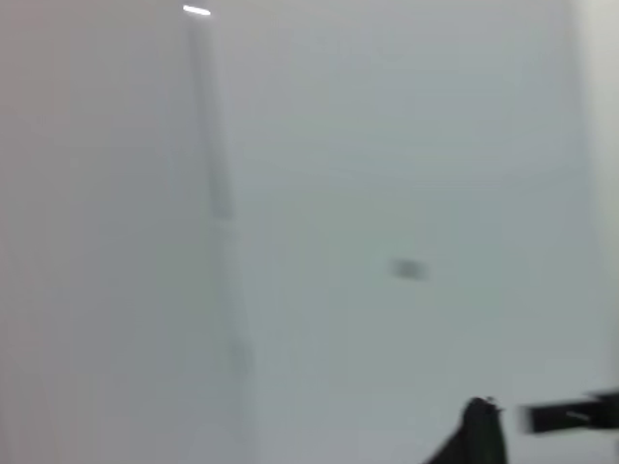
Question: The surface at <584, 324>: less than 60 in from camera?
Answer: Yes.

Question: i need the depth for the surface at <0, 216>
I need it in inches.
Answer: Close to 24 in.

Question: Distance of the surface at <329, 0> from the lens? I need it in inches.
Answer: About 36 in from the camera.

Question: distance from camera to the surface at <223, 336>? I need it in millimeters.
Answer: Close to 930 mm.

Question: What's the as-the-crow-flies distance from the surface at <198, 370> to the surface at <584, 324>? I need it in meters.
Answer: Around 0.41 m, point to point.

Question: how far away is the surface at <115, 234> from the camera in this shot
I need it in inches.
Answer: The camera is 29 in from the surface at <115, 234>.

